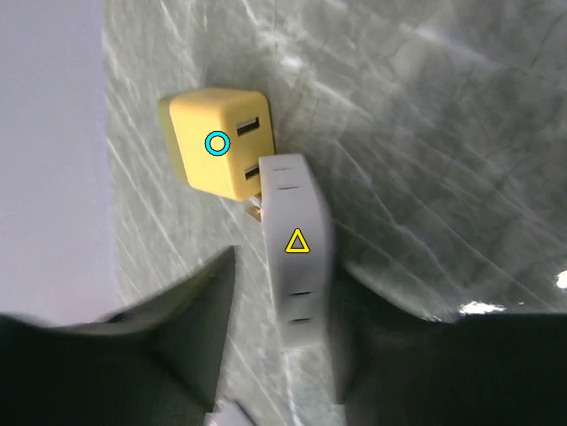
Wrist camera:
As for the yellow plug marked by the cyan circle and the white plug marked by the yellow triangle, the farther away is the yellow plug.
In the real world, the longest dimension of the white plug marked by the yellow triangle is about 7.0 cm.
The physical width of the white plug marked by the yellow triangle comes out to 2.2 cm.
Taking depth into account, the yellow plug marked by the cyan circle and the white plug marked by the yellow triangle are 4.9 cm apart.
